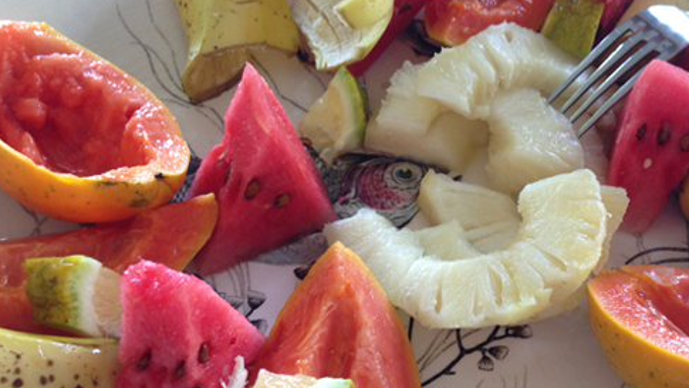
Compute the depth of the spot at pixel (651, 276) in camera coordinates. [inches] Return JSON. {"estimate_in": 11.0}
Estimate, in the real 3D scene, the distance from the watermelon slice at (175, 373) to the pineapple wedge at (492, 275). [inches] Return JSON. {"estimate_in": 4.0}
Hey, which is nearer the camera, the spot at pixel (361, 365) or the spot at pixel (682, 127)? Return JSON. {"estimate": "spot at pixel (361, 365)"}
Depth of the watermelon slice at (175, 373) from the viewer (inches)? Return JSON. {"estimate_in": 9.8}
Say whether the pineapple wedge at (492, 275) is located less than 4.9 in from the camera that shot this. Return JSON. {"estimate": false}
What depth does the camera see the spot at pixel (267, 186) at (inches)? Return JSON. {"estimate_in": 11.7}
